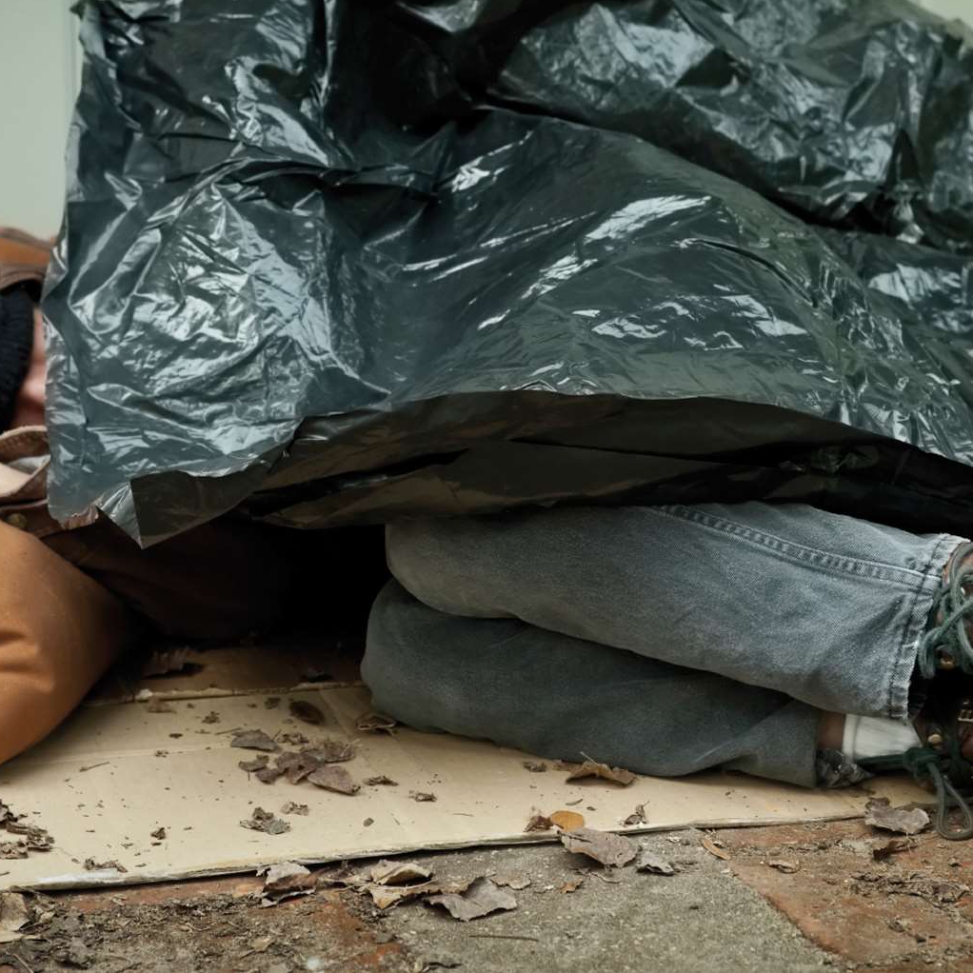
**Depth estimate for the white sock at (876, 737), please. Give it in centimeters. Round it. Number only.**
167

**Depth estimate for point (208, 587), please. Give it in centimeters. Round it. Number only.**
197

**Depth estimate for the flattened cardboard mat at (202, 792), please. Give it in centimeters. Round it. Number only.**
170

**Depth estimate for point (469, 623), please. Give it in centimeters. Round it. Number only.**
177

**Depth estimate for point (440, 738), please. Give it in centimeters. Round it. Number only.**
181

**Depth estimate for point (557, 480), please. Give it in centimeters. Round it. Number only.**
165

